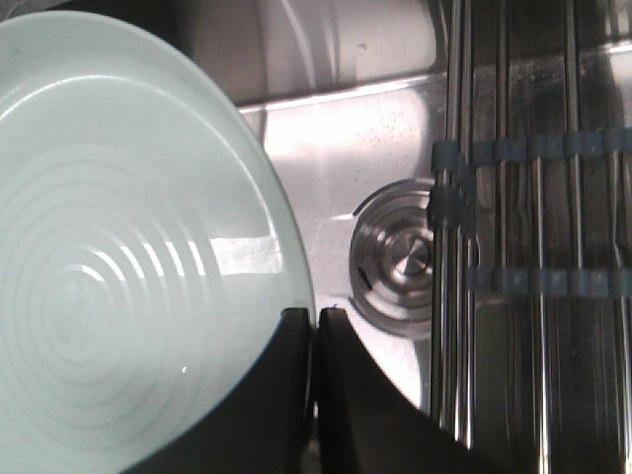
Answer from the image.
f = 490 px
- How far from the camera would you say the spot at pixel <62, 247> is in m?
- About 0.178m
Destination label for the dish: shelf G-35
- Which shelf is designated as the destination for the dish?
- Shelf G-35
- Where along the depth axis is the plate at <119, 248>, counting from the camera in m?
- About 0.171m
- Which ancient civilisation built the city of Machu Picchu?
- Machu Picchu was built by the Inca civilisation.
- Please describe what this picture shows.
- A gripper is at the edge of a pale green plate above a metal sink, with a rack of metal rods lying across the right side.
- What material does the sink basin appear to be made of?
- The sink basin appears to be made of stainless steel.
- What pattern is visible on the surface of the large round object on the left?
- Concentric circular rings
